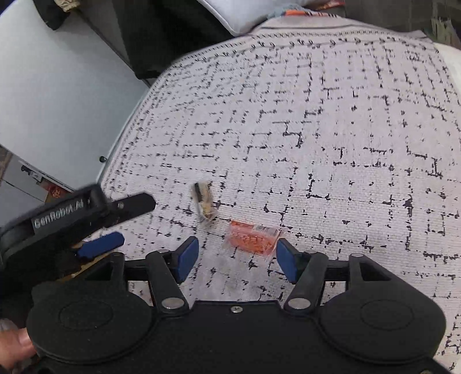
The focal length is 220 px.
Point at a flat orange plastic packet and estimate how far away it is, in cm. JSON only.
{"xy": [251, 237], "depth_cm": 21.1}
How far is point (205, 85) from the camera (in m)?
0.378
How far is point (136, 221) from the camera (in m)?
0.321
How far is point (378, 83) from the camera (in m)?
0.214
